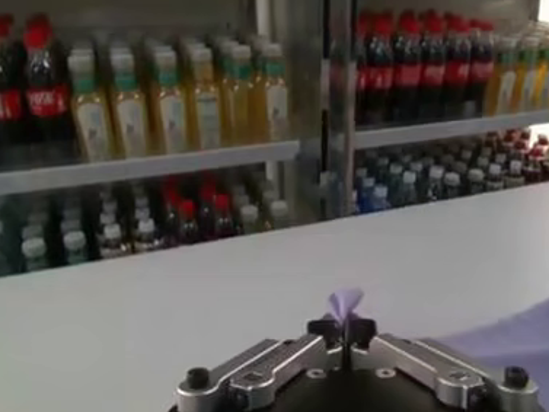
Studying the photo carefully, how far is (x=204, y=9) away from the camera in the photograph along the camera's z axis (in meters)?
1.206

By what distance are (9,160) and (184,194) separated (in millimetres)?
343

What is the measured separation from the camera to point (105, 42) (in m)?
1.010

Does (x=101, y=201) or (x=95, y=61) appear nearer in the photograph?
(x=95, y=61)

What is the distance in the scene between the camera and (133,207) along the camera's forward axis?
3.664 ft

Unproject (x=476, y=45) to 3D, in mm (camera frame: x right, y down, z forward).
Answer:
(496, -391, 1128)

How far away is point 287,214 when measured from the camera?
1.174 meters

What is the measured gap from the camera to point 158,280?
440 mm

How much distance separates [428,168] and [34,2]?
1044 millimetres

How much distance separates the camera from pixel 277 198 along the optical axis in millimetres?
1156

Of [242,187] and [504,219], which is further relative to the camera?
[242,187]

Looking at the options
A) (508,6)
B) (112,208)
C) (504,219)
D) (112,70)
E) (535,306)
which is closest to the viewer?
(535,306)

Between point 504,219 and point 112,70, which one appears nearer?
point 504,219

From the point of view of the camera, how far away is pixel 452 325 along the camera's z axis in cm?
37.3

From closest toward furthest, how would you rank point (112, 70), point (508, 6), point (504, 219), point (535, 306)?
point (535, 306), point (504, 219), point (112, 70), point (508, 6)

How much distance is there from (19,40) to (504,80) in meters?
1.091

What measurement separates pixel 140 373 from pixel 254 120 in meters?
0.758

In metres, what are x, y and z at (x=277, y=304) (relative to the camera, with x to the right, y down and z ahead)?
(0.003, 0.083, 0.404)

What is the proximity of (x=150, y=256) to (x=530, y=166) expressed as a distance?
46.83 inches

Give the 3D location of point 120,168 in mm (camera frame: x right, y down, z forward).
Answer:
(-293, -72, 944)

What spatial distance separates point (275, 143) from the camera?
1032mm

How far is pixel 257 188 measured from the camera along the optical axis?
1.211m

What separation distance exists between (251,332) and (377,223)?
8.57 inches
